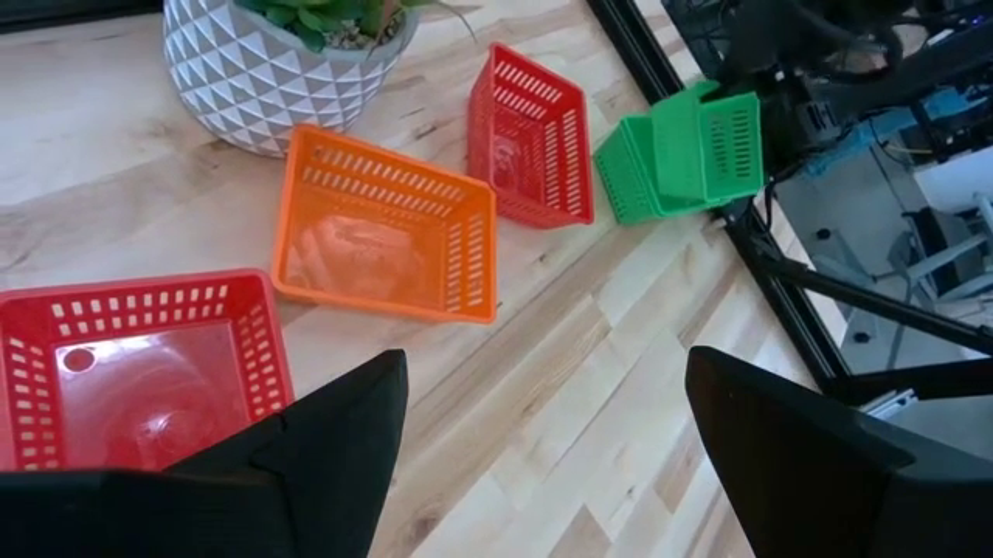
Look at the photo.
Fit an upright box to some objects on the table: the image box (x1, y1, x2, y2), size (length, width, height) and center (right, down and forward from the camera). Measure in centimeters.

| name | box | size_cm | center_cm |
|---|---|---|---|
| orange plastic basket | [273, 126, 496, 322] | [15.2, 11.5, 5.3] | [-8.1, -2.6, 36.7] |

